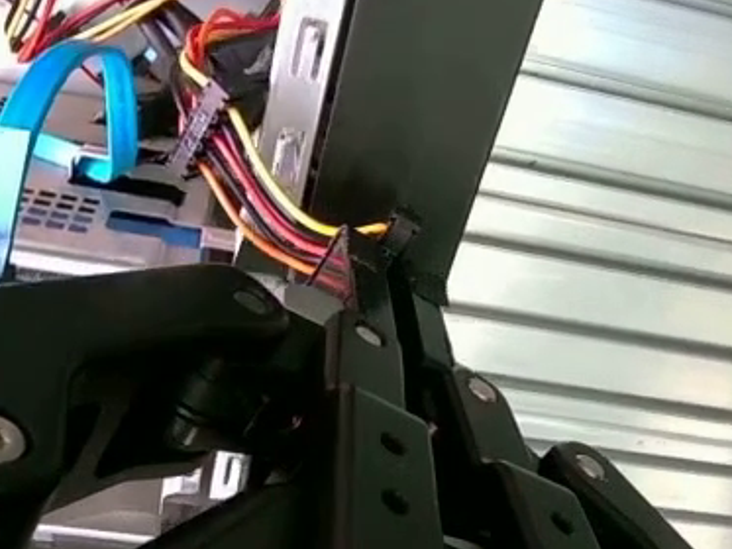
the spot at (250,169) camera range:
0.16 m
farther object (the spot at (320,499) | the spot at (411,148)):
The spot at (411,148)
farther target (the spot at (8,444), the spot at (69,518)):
The spot at (69,518)
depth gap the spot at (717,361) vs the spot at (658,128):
0.07 m
